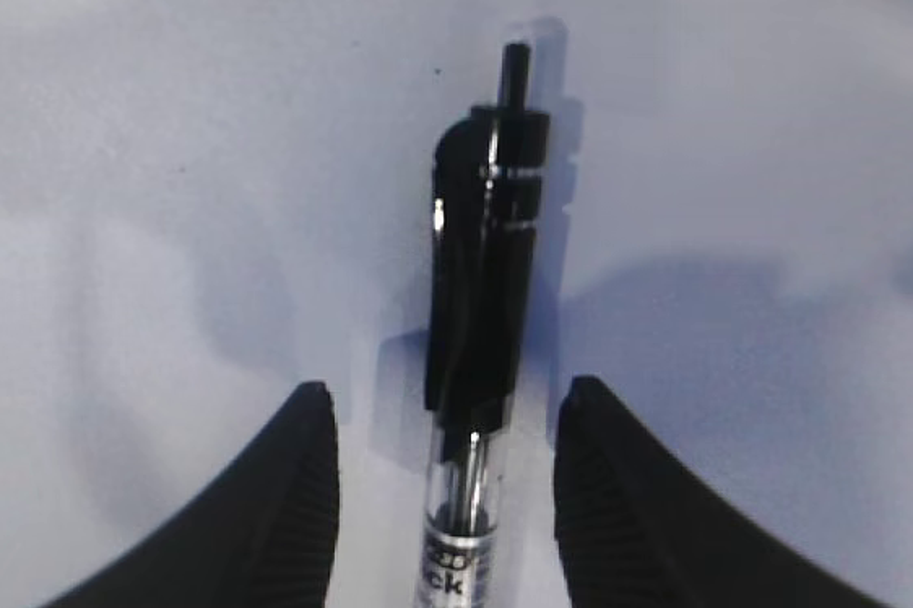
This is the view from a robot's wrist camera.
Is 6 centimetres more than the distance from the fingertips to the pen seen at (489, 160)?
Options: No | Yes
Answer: Yes
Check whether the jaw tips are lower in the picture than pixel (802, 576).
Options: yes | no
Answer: no
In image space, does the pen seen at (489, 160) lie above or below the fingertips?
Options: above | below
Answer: above
